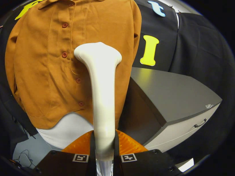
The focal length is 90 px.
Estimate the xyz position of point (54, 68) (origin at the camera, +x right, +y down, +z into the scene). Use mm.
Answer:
(-164, -60, 201)

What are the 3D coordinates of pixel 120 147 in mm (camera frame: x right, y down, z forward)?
(6, 76, 84)

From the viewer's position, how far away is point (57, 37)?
166 mm

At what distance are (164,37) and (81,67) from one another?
0.88m

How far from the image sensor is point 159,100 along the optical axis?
0.17 m

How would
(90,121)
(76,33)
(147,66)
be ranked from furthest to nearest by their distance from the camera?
(147,66) > (90,121) > (76,33)

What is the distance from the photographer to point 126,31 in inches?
8.10

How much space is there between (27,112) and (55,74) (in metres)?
0.20

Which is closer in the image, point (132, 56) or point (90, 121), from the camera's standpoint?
point (132, 56)

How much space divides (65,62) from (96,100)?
15.6cm

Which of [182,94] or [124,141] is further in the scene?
[182,94]

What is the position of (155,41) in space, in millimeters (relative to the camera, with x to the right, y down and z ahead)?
(351, -477, 691)

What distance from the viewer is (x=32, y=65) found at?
0.17m

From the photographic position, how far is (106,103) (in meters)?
0.13

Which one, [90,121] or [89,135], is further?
[90,121]

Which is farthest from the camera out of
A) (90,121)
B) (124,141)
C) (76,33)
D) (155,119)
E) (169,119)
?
(90,121)

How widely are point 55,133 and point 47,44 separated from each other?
1.143ft

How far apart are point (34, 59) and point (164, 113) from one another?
33.2 centimetres

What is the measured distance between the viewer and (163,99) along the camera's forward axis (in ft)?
0.59

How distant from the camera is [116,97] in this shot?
0.27 metres

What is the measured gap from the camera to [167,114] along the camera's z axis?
0.13m

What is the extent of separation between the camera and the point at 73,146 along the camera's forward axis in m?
0.08

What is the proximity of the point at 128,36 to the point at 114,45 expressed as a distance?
0.05m
